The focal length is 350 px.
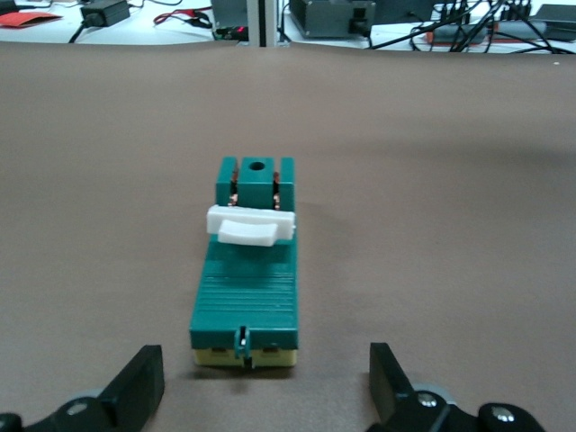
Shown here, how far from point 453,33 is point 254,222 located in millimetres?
612

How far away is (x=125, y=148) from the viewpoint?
0.294 m

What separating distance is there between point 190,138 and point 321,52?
0.302 metres

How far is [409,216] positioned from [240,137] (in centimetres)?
16.3

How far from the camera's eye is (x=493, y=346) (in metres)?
0.160

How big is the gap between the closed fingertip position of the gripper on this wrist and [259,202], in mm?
73

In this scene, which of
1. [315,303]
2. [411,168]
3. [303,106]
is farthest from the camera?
[303,106]

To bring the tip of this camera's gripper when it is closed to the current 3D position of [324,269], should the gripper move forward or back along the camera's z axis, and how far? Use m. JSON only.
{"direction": "forward", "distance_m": 0.029}

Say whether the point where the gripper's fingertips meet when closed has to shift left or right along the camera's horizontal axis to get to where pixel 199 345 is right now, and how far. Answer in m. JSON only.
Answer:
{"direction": "left", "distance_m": 0.026}

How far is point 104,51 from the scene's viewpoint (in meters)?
0.503

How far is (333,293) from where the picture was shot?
0.593 feet

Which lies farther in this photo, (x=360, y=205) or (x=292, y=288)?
(x=360, y=205)

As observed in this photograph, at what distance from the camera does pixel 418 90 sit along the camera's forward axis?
408 millimetres

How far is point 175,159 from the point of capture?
280 millimetres

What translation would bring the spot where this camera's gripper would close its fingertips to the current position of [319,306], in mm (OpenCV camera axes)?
(25, -19, 10)

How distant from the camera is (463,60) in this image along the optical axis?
50.2 cm

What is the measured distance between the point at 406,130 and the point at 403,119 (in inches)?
1.01

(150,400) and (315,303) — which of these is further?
(315,303)

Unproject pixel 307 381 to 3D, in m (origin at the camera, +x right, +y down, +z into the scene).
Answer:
(0.007, 0.068, 0.146)

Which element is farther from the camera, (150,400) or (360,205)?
(360,205)

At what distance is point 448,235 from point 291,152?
0.459 ft

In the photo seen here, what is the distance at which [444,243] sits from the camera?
0.212 meters

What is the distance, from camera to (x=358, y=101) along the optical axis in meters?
0.378

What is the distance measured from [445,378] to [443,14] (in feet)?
2.129

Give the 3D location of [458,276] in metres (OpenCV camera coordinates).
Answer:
(0.093, 0.031, 0.192)

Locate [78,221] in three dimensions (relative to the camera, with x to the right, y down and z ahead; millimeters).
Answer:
(-136, 1, 221)

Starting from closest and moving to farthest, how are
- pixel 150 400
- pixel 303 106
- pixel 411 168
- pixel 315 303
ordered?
pixel 150 400
pixel 315 303
pixel 411 168
pixel 303 106
